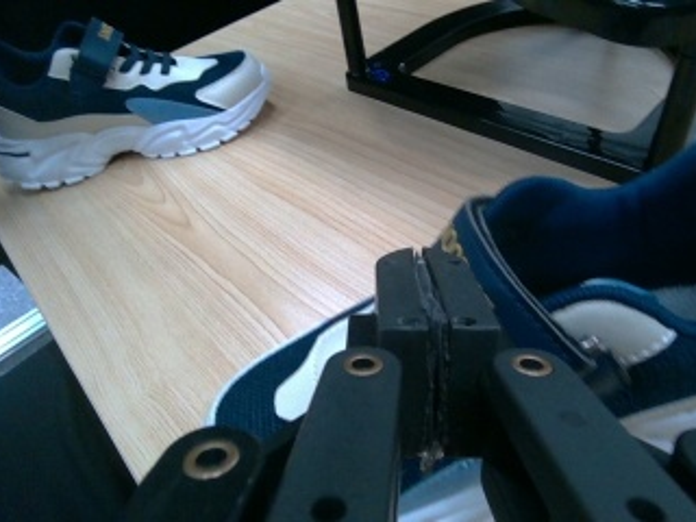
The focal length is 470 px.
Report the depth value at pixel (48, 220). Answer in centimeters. approx. 35.7 cm
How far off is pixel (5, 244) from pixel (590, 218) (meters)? approx. 0.378 m
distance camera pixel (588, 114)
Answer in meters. approx. 0.319 m
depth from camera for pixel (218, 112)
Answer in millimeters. approx. 370 mm
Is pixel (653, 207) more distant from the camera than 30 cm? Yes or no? no
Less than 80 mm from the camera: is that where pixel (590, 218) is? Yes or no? no
